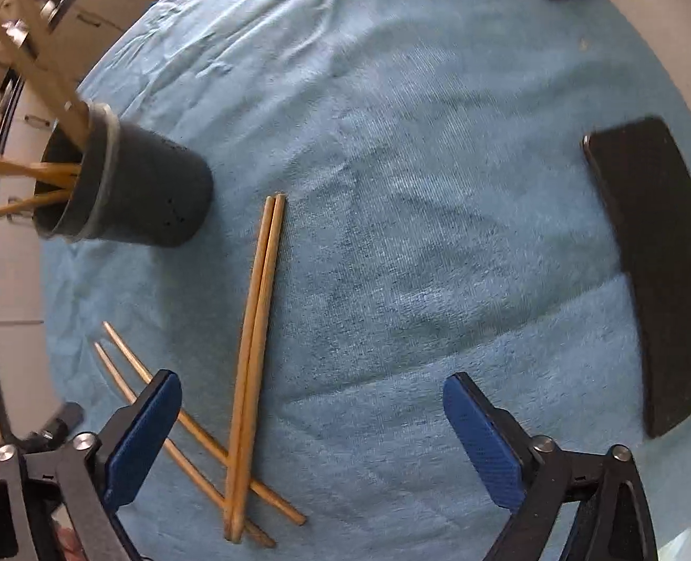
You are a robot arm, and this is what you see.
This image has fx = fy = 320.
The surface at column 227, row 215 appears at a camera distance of 19.3 cm.
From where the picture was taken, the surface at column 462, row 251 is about 14.7 cm away.
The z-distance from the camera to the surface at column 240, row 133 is 19.2 cm.
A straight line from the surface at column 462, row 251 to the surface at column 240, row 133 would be 15.8 cm long.
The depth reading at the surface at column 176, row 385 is 9.8 cm.
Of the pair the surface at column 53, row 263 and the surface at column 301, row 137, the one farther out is the surface at column 53, row 263.
